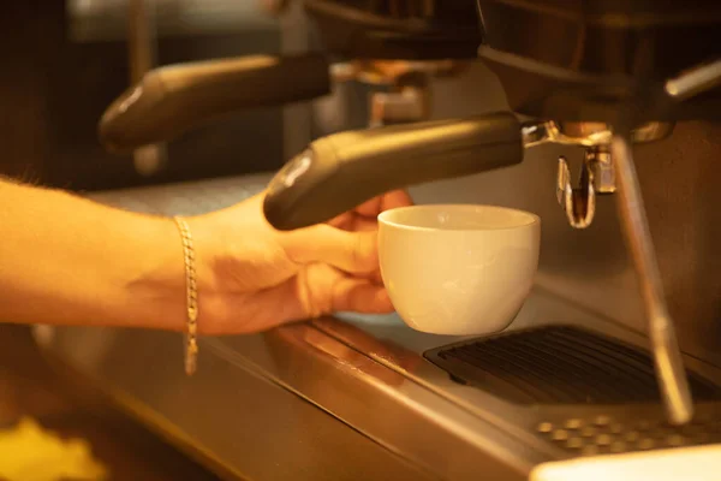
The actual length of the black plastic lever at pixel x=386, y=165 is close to 4.8 inches.
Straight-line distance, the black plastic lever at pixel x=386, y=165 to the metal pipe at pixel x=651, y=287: 5.3 inches.
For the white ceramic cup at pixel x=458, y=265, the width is 3.2 inches.
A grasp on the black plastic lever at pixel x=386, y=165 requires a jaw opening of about 1.2 inches.
